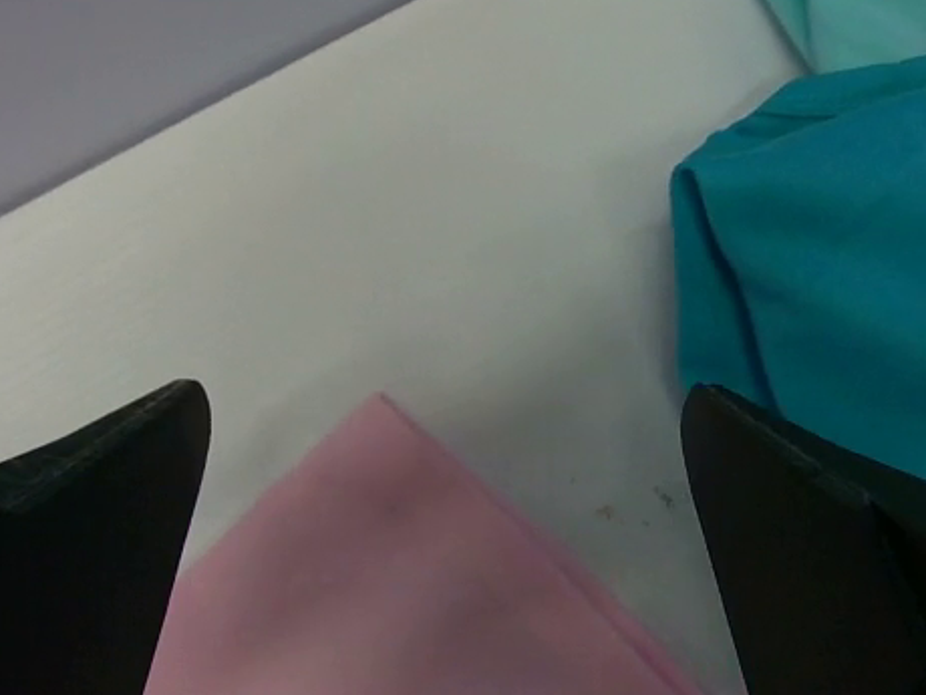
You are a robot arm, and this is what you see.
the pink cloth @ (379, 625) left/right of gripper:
left
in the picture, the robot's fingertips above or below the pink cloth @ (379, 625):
above
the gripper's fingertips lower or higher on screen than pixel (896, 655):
higher
